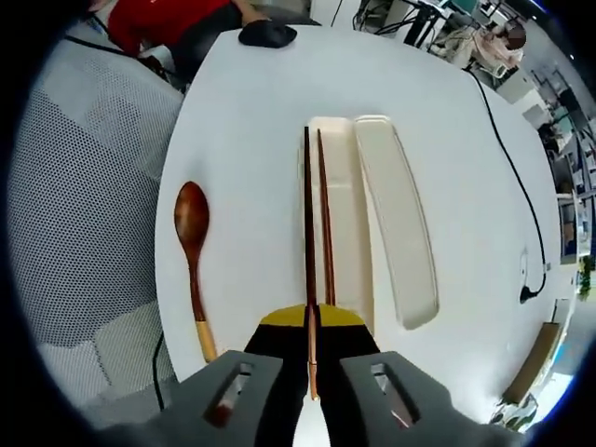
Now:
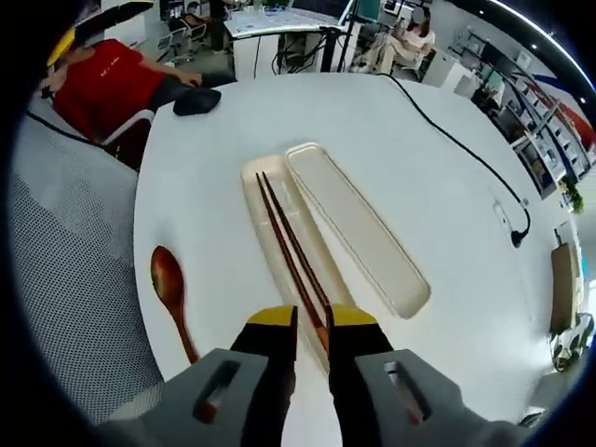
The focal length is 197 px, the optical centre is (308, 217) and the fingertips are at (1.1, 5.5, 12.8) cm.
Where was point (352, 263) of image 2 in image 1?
[384, 258]
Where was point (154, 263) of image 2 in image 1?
[181, 198]
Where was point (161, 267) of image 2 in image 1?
[188, 204]
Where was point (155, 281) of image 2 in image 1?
[177, 218]
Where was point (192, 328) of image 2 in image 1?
[205, 278]
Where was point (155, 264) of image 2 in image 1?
[181, 200]
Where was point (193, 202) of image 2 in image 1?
[239, 141]
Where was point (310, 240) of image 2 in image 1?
[353, 221]
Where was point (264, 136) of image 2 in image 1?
[337, 93]
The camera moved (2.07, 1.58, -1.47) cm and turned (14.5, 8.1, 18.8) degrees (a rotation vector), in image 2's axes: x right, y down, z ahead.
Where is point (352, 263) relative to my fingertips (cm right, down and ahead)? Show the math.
Match in image 1: (384, 258)
Lens distortion: too large to triangulate
Depth ≈ 18.7 cm
Right of the camera ≈ 4.4 cm
Down from the camera ≈ 4.5 cm
From the fingertips = (right, down, depth) − fingertips = (4.4, 4.5, 18.7) − (1.1, 5.5, 12.8) = (3.3, -1.0, 5.9) cm
Between the fingers? no
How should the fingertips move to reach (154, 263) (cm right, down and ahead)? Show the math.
Match in image 1: (181, 198)
Lens distortion: too large to triangulate
Depth ≈ 14.9 cm
Right of the camera ≈ -15.5 cm
Down from the camera ≈ 4.6 cm
From the fingertips = (right, down, depth) − fingertips = (-15.5, 4.6, 14.9) − (1.1, 5.5, 12.8) = (-16.6, -0.9, 2.1) cm
Between the fingers? no
